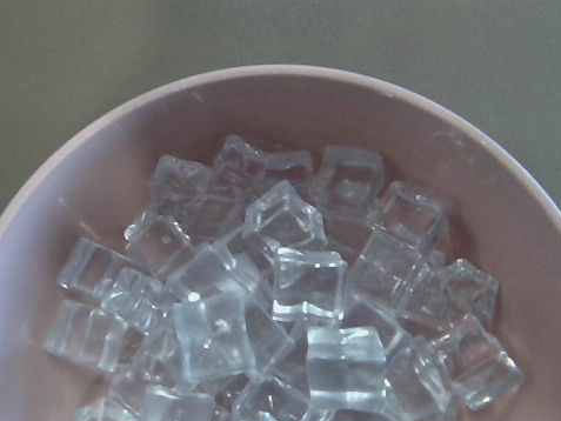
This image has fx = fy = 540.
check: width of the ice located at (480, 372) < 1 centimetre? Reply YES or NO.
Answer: NO
